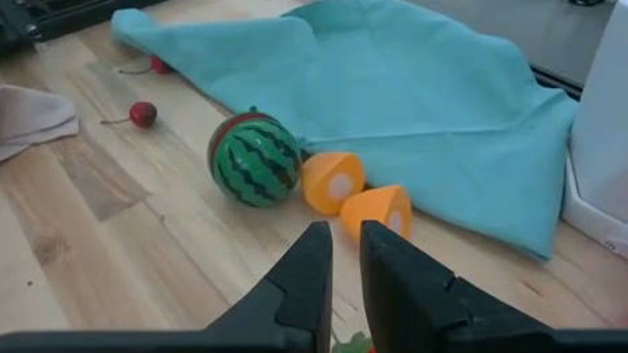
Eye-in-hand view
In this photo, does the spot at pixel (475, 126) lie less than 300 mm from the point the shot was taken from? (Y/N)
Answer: N
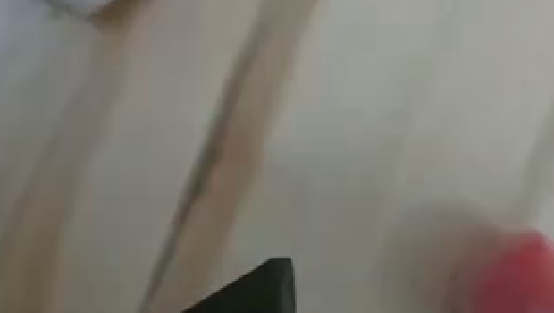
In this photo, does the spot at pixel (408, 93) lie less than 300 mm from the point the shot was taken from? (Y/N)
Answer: Y
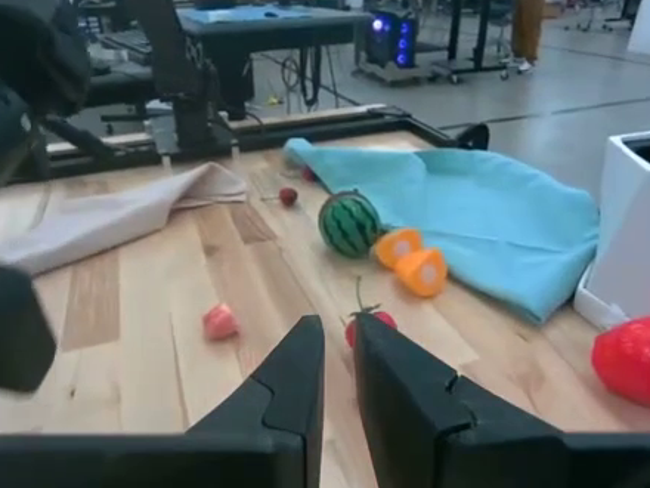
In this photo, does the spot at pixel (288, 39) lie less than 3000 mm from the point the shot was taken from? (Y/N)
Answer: Y
